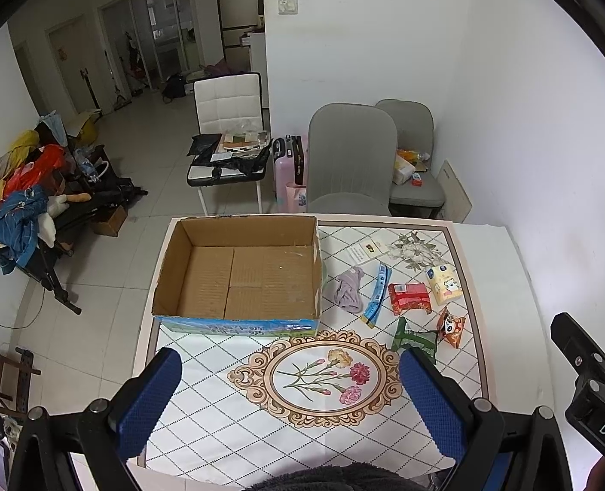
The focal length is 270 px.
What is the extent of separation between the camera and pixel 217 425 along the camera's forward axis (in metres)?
0.424

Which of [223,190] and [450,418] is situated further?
[223,190]

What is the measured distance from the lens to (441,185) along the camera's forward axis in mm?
1340

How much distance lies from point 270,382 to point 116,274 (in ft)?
4.942

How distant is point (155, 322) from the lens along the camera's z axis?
1.804 feet

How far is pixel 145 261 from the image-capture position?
4.917 feet

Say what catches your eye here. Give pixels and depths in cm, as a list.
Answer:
- orange snack bag (451, 327): 51.9 cm
- green pack (414, 340): 50.2 cm
- red pack (410, 298): 58.2 cm
- yellow tissue pack (443, 283): 59.3 cm
- purple cloth (348, 286): 62.4 cm
- patterned cloth (331, 408): 45.8 cm

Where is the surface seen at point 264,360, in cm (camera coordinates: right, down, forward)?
(-8.0, 24.2, 51.6)

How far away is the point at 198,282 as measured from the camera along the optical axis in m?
0.610

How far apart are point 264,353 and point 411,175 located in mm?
1203

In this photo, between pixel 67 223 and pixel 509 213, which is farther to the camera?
pixel 67 223

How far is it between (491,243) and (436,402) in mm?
896

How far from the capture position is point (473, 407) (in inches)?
2.50

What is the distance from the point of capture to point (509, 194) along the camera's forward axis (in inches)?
31.20

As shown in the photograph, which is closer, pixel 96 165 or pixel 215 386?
pixel 215 386

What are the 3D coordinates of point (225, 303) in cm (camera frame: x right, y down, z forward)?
(-17.7, 13.3, 58.1)

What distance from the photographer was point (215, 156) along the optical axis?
4.520 feet

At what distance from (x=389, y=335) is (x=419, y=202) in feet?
3.104
